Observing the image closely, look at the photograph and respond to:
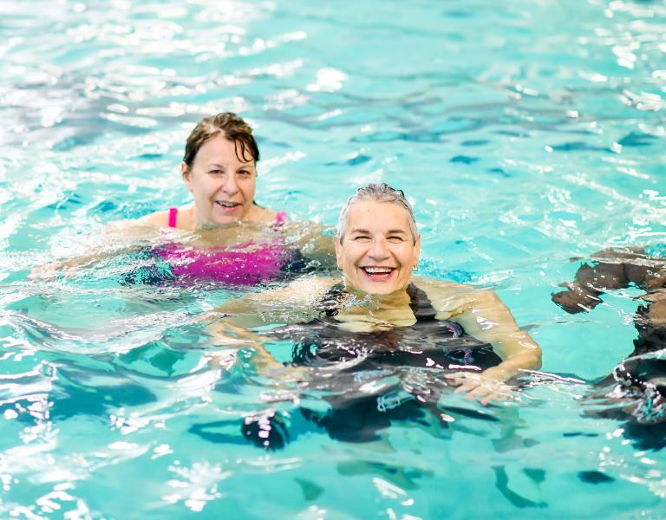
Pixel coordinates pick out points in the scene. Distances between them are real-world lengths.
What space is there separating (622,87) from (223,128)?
5017 mm

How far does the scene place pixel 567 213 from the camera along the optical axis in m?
6.44

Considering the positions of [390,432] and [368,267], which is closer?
[390,432]

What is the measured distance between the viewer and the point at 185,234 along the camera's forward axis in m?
5.79

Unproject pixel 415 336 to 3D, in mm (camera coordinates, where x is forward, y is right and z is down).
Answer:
(4137, 393, 364)

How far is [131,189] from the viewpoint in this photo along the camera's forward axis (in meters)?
7.12

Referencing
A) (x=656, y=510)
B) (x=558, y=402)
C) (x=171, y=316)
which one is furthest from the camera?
(x=171, y=316)

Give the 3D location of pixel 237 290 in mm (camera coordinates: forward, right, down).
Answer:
(4996, -549, 176)

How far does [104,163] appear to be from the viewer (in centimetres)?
757

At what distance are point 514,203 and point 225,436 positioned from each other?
151 inches

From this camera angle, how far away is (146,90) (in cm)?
938

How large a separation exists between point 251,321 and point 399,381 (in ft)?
3.39

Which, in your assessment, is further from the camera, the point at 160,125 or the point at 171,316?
the point at 160,125

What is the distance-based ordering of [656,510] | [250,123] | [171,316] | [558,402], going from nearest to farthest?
[656,510] → [558,402] → [171,316] → [250,123]

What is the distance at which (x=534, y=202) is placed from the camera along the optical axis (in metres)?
6.64

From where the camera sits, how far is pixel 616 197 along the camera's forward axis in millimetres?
6660

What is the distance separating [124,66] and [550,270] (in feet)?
20.7

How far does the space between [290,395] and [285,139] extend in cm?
482

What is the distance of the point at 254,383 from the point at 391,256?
946 mm

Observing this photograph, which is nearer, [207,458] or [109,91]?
[207,458]

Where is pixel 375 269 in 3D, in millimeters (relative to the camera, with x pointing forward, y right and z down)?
(4289, 207, 45)

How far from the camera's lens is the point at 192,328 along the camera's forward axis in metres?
4.33

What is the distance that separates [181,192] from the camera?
714cm
